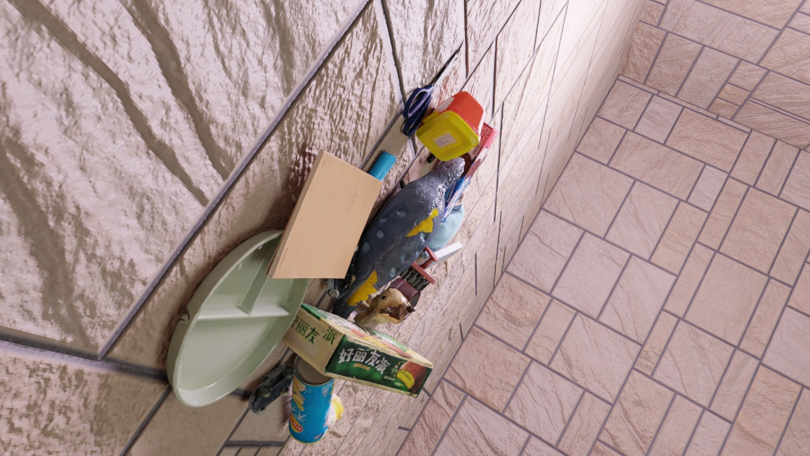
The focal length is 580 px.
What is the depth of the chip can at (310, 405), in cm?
97.2
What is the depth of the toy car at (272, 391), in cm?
84.7
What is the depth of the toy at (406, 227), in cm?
94.2
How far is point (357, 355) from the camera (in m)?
0.838
